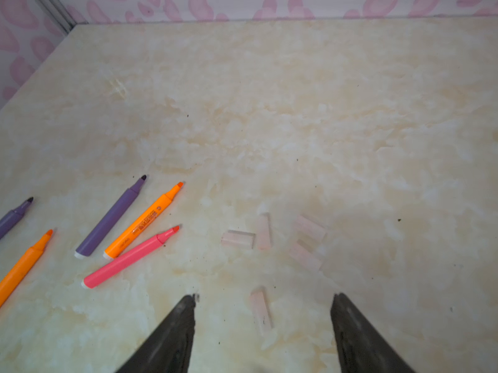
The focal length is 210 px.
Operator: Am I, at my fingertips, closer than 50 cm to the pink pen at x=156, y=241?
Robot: yes
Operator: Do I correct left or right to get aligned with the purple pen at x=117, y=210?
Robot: left
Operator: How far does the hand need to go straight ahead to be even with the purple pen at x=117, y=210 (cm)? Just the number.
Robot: 17.8
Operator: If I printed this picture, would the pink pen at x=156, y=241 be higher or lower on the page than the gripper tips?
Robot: higher
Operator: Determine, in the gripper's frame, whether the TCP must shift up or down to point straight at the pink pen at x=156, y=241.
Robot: down
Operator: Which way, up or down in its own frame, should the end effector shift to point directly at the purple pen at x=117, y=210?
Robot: down
